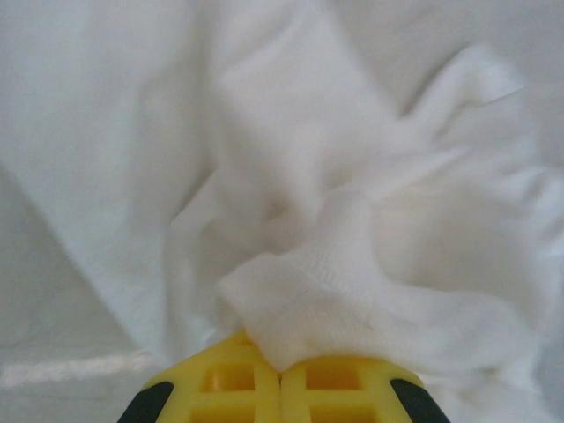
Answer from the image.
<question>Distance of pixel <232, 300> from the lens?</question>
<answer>approximately 77 mm</answer>
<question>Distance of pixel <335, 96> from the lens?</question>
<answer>approximately 188 mm</answer>
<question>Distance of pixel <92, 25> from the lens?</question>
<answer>approximately 131 mm</answer>
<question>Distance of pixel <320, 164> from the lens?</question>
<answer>approximately 182 mm</answer>
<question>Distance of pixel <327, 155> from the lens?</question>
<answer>approximately 186 mm</answer>
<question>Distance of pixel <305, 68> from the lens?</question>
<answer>approximately 177 mm</answer>
